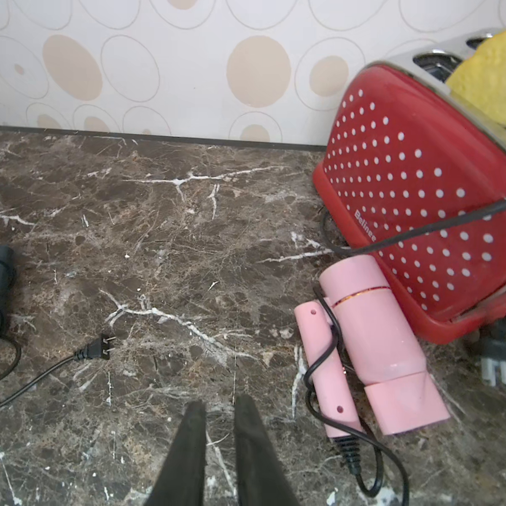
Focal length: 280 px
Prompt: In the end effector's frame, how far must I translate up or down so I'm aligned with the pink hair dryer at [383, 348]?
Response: down: 11.4cm

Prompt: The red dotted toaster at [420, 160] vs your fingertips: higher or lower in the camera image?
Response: higher

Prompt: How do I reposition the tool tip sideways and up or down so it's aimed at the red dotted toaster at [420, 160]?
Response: right: 17.7cm; up: 4.3cm

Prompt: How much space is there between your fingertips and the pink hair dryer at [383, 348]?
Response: 24.2cm

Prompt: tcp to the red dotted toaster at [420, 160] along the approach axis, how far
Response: 19.9cm

